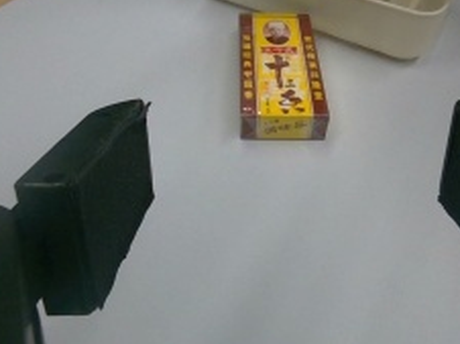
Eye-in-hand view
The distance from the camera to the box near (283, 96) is three hundred millimetres.
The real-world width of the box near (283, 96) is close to fifty-seven millimetres.
